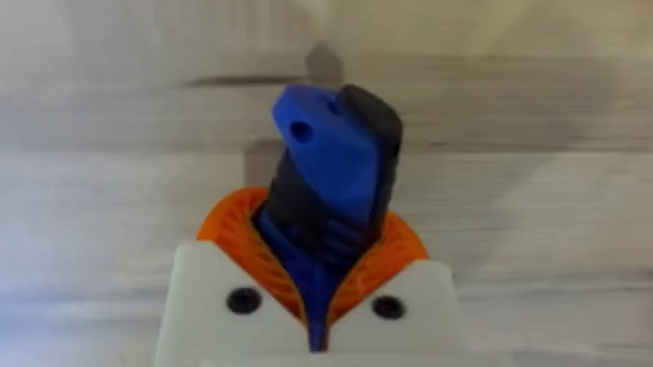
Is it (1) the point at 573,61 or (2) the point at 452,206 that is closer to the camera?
(1) the point at 573,61

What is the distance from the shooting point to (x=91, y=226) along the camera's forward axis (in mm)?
225

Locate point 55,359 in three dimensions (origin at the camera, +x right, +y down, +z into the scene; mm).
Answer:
(-165, 107, 264)

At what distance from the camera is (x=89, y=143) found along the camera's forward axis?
0.668 feet

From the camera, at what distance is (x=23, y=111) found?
194 mm

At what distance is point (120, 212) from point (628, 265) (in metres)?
0.282

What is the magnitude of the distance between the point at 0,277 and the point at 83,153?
9.5 centimetres

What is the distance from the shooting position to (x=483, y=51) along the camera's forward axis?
0.195m

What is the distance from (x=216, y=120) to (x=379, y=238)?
9.2cm

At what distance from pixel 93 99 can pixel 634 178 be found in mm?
265

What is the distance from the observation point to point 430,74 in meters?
0.199

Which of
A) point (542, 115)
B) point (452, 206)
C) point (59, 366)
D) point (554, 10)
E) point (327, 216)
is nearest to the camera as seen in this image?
point (327, 216)

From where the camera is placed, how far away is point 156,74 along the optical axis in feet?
0.626

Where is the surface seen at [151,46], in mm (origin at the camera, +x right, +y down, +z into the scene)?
(-73, -57, 185)

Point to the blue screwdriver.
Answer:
(333, 159)

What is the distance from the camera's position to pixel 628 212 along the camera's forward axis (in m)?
0.244

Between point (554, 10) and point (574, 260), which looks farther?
point (574, 260)

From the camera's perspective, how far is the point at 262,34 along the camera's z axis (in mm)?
185
